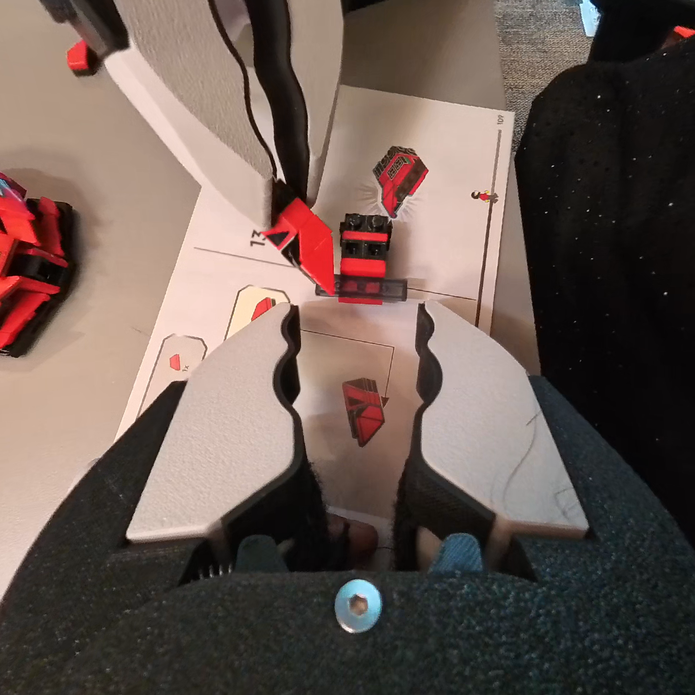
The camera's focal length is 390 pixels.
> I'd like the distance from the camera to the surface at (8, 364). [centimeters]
around 15.0cm
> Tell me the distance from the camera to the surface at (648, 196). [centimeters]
around 15.5cm
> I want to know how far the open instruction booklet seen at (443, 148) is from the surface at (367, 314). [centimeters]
around 8.5cm
